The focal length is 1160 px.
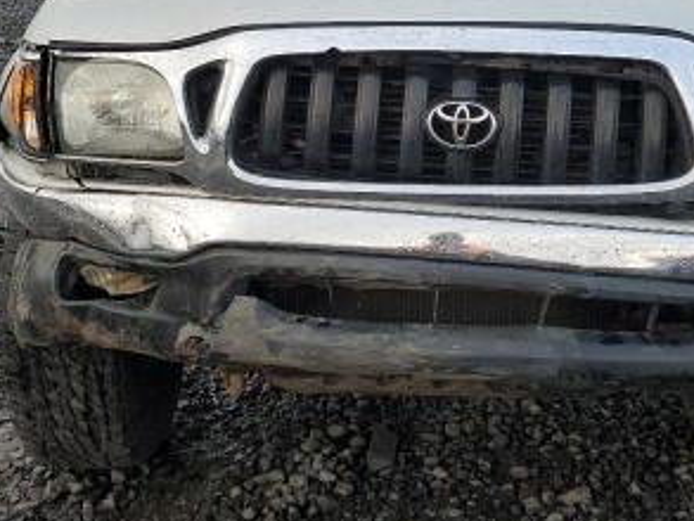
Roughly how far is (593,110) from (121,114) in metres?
0.93

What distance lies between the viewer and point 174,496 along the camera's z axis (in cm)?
275

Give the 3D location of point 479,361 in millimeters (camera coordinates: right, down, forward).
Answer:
(241, 181, 2105)

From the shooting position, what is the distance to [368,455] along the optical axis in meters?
2.90

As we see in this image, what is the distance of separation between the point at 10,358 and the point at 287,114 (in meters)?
0.86

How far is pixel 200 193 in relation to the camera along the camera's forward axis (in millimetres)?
2209

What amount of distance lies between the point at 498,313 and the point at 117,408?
0.93 meters

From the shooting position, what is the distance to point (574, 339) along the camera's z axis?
211 cm

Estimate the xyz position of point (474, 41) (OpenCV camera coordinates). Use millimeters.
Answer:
(241, -412, 2145)

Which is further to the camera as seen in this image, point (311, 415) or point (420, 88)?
point (311, 415)

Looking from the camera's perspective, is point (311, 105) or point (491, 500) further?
point (491, 500)

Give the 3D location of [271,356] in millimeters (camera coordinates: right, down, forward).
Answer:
(-136, 172, 2137)

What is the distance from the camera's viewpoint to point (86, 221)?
7.36 ft

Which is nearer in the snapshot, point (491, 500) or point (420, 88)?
point (420, 88)

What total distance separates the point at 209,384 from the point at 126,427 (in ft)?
2.16

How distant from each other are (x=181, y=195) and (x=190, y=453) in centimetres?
95

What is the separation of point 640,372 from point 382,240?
0.53m

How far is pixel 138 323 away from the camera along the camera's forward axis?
2223 mm

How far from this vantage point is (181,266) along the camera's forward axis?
7.10ft

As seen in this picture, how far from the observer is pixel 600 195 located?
214cm

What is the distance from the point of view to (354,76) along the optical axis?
2215 millimetres
